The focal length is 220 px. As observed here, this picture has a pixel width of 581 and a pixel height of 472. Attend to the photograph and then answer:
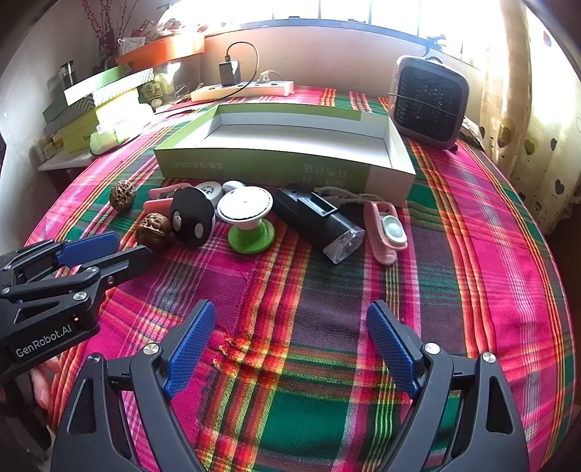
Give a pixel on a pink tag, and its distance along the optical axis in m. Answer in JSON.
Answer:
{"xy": [386, 232], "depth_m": 0.128}

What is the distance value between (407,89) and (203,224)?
31.1 cm

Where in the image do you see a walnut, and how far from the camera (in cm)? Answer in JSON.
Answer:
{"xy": [152, 230], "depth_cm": 13.1}

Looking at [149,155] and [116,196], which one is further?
[149,155]

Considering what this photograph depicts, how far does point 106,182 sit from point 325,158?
0.283 metres

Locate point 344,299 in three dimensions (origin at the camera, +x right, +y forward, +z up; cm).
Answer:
(3.2, 12.3, -3.2)

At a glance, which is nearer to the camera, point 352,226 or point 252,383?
point 252,383

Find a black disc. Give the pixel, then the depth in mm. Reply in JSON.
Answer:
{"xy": [190, 217], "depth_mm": 138}

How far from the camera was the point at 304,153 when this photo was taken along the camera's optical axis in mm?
159

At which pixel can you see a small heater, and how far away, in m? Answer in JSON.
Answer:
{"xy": [428, 100], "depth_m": 0.215}

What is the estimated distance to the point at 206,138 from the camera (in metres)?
0.262

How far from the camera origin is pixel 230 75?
40.8 centimetres

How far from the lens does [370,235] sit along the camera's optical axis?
149 mm

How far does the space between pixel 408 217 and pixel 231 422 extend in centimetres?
18.7

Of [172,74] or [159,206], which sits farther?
[172,74]

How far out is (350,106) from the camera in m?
0.370

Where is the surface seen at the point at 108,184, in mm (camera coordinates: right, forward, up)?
(-239, 217, 78)

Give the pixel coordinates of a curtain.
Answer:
(526, 109)

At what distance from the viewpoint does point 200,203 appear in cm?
13.4

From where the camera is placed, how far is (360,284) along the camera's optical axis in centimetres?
12.9

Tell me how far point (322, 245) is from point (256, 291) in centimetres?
4.8

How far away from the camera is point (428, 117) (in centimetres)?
23.2
